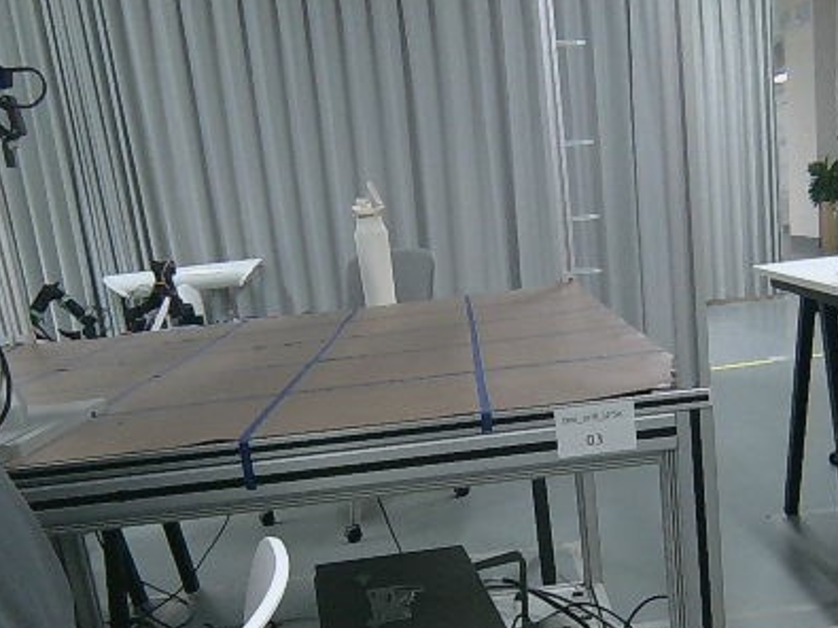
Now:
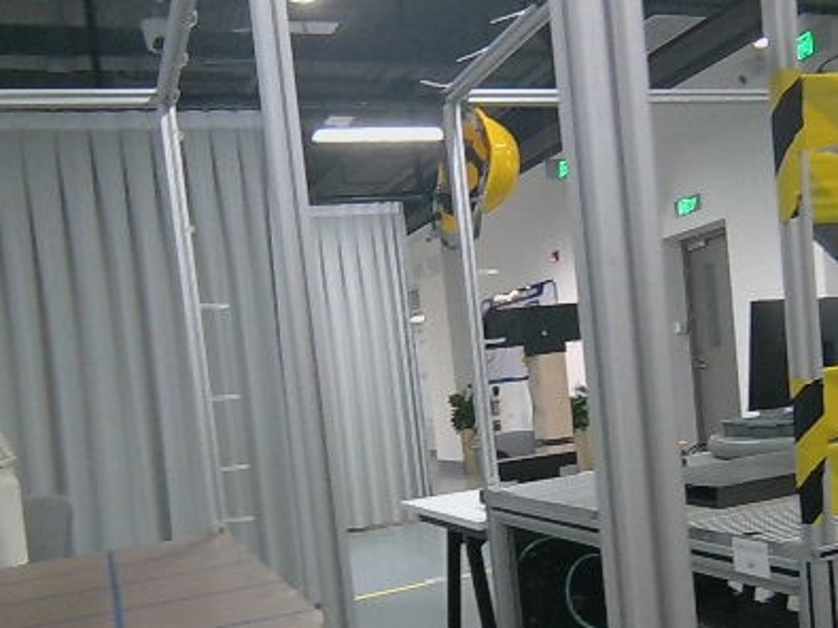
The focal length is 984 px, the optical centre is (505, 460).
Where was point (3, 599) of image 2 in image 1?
[376, 329]
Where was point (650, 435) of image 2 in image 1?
out of view
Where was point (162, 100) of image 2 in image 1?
out of view
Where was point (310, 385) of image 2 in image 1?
[678, 96]
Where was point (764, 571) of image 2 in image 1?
out of view
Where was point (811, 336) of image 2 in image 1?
out of view
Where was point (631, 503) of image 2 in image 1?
out of view
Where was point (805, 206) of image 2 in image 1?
out of view
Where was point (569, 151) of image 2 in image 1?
out of view
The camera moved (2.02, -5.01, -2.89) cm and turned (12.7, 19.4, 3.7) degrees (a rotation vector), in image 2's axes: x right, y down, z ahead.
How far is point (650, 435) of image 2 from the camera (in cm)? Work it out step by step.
Match in image 1: out of view, so can't triangulate
Depth ≈ 43.1 cm
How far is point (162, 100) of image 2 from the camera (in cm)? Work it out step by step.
Match in image 1: out of view, so can't triangulate
Depth ≈ 201.6 cm
